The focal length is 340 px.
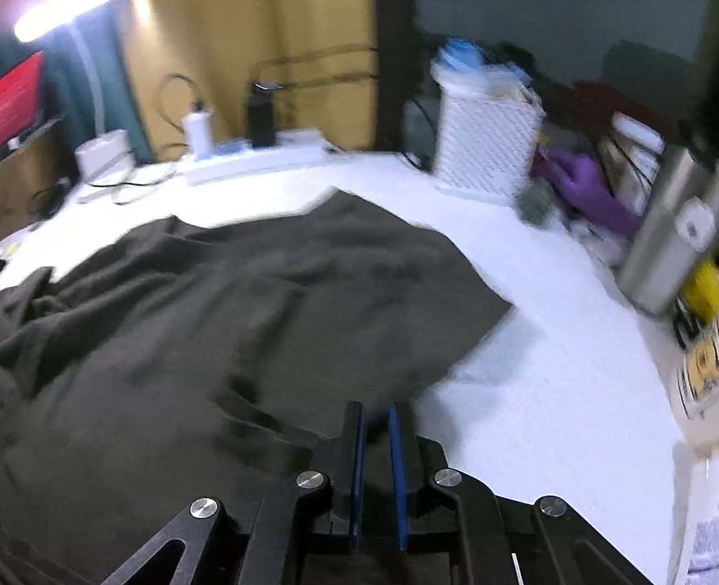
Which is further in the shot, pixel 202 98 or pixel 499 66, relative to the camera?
pixel 202 98

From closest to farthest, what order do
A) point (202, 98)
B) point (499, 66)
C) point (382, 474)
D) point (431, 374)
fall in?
point (382, 474) < point (431, 374) < point (499, 66) < point (202, 98)

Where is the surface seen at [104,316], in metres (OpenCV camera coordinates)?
(-0.201, 0.013, 0.210)

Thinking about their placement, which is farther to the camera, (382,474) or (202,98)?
(202,98)

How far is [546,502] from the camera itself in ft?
0.188

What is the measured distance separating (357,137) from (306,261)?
0.800 ft

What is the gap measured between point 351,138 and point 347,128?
0.62 inches

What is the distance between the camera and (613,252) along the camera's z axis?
26.9cm

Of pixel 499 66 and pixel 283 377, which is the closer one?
pixel 283 377

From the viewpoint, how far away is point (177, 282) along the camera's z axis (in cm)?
24.8

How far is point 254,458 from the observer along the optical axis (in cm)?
15.2

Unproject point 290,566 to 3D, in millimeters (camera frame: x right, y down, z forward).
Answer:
(-13, 47, 44)

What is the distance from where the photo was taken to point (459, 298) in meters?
0.208

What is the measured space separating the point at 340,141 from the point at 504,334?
33.1 cm

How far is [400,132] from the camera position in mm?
402

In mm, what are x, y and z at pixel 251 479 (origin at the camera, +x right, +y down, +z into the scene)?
(-56, 92, 144)

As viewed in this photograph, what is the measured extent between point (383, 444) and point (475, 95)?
299mm

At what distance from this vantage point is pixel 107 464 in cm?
14.4

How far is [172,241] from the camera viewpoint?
0.820ft

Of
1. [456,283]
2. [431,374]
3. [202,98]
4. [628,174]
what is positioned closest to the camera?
[431,374]

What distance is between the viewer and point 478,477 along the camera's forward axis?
5.89 inches

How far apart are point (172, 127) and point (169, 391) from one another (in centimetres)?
40.4

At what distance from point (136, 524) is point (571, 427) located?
0.856 ft
